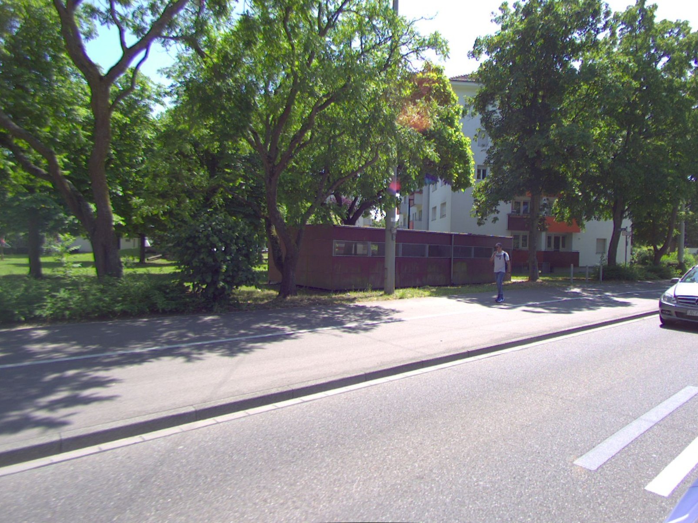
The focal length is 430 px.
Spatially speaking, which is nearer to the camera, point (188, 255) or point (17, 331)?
point (17, 331)

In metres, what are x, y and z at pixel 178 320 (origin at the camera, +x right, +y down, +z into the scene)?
(-3.13, 1.04, 8.15)

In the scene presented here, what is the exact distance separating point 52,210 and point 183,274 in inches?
457

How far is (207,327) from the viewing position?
7644mm

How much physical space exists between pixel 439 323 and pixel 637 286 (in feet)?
51.7

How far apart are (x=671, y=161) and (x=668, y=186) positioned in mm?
5611

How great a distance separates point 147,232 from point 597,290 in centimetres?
2222

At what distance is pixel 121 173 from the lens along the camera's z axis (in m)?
20.0

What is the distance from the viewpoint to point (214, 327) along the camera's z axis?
759cm

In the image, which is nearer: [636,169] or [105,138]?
[105,138]

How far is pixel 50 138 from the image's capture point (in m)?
8.53

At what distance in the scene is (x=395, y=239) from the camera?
13.6 m

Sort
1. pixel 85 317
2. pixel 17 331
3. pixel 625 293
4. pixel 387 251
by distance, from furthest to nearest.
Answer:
pixel 625 293
pixel 387 251
pixel 85 317
pixel 17 331

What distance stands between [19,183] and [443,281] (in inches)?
566

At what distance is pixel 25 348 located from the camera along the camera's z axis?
5964mm

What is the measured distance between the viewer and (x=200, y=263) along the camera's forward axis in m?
9.37

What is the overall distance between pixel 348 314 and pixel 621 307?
8000 mm

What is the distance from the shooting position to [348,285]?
50.4 ft

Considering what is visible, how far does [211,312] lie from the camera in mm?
9084

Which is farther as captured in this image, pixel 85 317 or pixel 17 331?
pixel 85 317

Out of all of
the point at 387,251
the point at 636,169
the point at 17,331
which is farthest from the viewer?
the point at 636,169

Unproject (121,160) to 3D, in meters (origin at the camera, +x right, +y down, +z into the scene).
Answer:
(-12.03, -5.15, 23.50)

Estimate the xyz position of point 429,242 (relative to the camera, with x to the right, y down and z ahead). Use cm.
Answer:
(333, -77, 1781)
